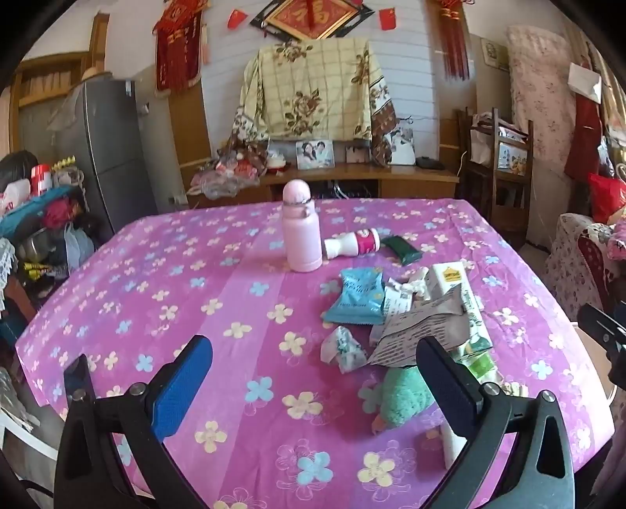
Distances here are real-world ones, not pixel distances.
The vector from the spot at (236,240) to the spot at (451,185) has a length of 56.0 in.
Seen from the camera, of the spot at (247,100) and the spot at (411,331) the further one is the spot at (247,100).
Between the spot at (332,288) and the spot at (504,188), the one that lies farther from the camera is the spot at (504,188).
Seen from the camera, the spot at (451,185) lies at a depth of 51.4 in.
The spot at (312,222) is at a depth of 14.5 in.
By my estimate, the spot at (236,240) is 19.8 in from the camera.
distance from the spot at (312,222) to the spot at (332,288) is roughly 4.2 in
A straight line from the spot at (411,331) to the spot at (504,188) would be 57.2 in long.
